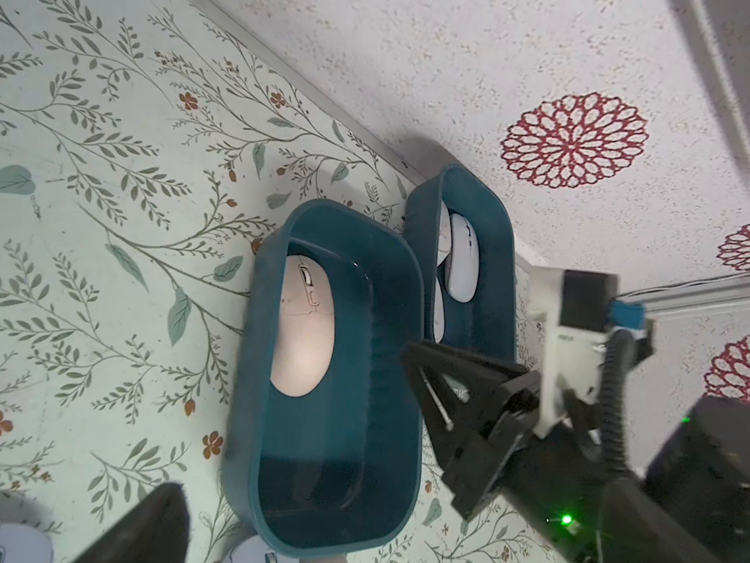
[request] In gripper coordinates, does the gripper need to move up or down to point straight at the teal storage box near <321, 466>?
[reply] down
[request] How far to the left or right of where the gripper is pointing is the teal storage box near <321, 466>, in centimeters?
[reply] 6.9 centimeters left
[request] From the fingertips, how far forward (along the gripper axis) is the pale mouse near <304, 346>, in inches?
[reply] 8.9 inches
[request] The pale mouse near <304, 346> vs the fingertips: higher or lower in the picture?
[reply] higher
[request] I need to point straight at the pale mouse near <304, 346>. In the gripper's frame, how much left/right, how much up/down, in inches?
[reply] 3.0 inches left and 5.5 inches down
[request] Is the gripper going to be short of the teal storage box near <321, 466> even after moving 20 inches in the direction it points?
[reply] no
